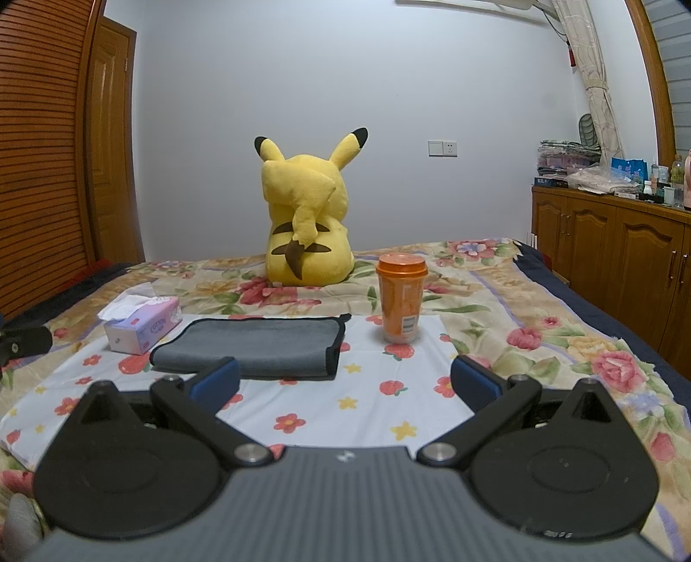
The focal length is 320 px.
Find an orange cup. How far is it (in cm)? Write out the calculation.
Position in the image: (401, 272)
Edge pixels: (380, 298), (421, 298)
Size in the image = 421 − 380 = 41 px
Actual size ≈ 6.4 cm
Distance from the camera = focal length × actual size ÷ size in the image = 320 × 6.4 ÷ 41 = 50.0 cm
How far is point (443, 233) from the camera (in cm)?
180.1
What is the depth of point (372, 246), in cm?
184.1
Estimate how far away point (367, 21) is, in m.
1.401
